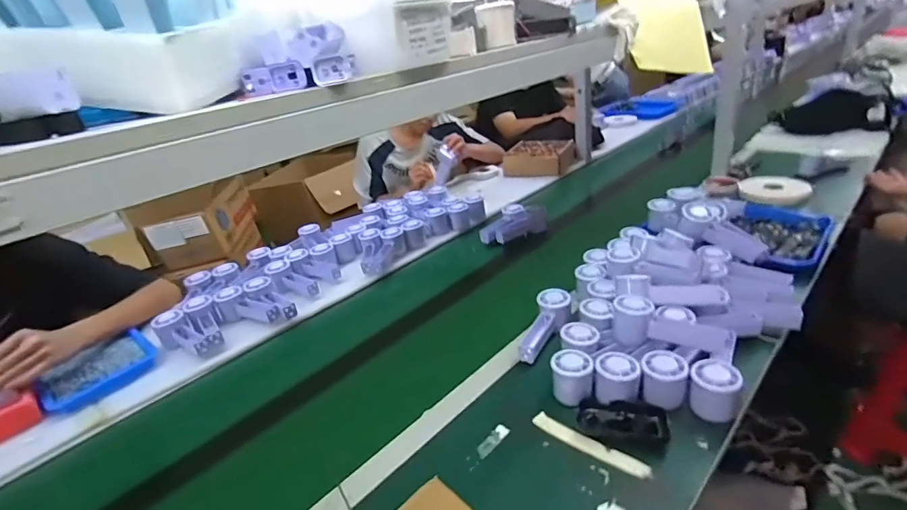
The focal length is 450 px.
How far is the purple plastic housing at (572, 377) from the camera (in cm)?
64.0
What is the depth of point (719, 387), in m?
0.563
